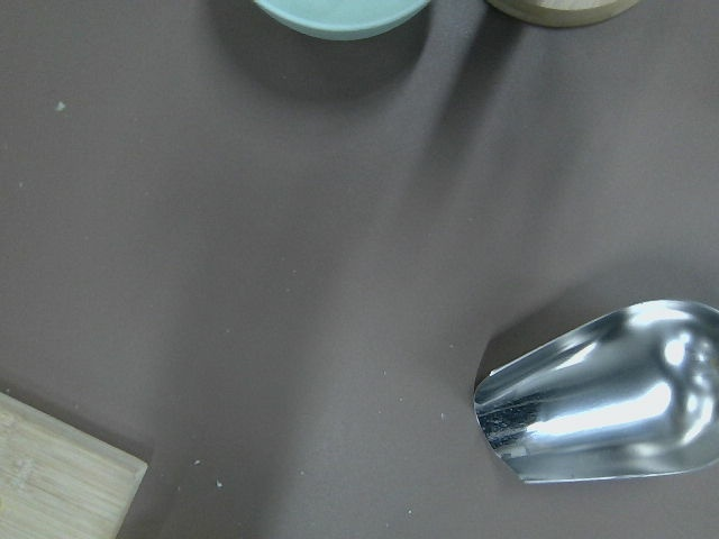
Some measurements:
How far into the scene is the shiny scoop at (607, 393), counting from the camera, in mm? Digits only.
299
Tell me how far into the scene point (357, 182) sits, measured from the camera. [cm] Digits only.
31.0
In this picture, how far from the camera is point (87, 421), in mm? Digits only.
317
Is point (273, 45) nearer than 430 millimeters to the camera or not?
yes
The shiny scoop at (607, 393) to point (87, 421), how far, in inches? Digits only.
12.2
